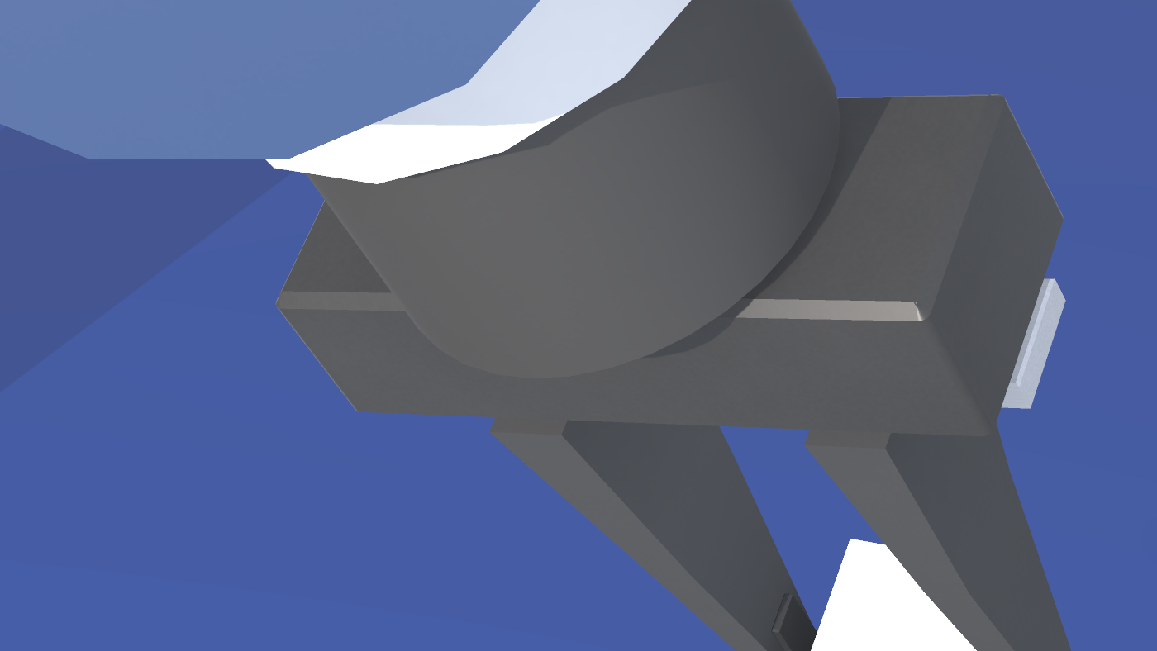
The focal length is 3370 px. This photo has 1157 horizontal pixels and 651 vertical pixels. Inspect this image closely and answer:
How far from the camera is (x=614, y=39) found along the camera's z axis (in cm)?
41.6

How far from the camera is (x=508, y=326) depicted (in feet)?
1.489

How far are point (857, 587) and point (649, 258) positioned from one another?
0.455 feet

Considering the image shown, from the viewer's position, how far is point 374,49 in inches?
14.71

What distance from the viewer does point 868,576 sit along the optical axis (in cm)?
56.8

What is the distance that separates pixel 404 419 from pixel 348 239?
0.572 metres

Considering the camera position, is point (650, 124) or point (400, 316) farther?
point (400, 316)

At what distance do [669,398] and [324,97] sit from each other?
120mm

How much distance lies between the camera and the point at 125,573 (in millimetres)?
1009

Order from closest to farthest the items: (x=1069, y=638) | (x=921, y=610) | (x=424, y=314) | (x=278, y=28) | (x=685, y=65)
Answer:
(x=278, y=28), (x=685, y=65), (x=424, y=314), (x=921, y=610), (x=1069, y=638)

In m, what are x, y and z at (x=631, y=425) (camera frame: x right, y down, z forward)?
(0.008, 0.016, 0.526)

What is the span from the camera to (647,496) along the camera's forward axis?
20.91 inches

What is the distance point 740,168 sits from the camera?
44.5cm

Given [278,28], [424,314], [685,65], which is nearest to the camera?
[278,28]

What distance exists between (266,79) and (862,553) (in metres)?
0.221

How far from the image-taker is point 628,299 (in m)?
0.448

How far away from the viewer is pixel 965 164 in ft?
1.502

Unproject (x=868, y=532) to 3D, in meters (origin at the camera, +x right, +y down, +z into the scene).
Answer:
(0.088, 0.063, 1.022)

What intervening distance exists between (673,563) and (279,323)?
0.588 meters

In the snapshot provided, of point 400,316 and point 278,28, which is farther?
point 400,316

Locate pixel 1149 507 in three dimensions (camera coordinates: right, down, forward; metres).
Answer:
(0.175, 0.056, 1.030)

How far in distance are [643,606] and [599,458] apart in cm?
48.0

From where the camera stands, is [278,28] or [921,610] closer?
[278,28]
